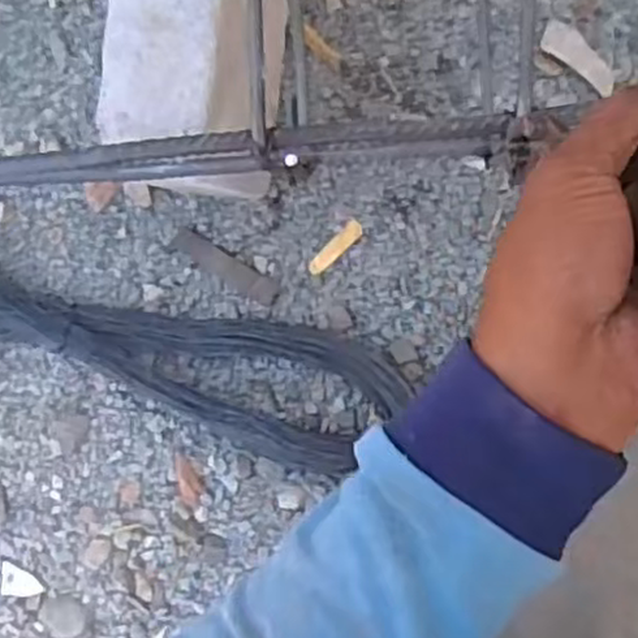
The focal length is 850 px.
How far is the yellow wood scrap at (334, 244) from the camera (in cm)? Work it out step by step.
Opposite edges: (360, 223), (311, 274)
True size ~ 5.9 cm
Size in pixels = sqrt((360 - 311)**2 + (274 - 223)**2) = 71 px
Depth = focal length * true size / size in pixels = 850 * 5.9 / 71 = 70.6 cm
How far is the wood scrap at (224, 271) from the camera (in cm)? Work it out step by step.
Opposite edges: (175, 235), (276, 298)
True size ~ 10.2 cm
Size in pixels = sqrt((276 - 175)**2 + (298 - 235)**2) = 119 px
Depth = focal length * true size / size in pixels = 850 * 10.2 / 119 = 72.9 cm
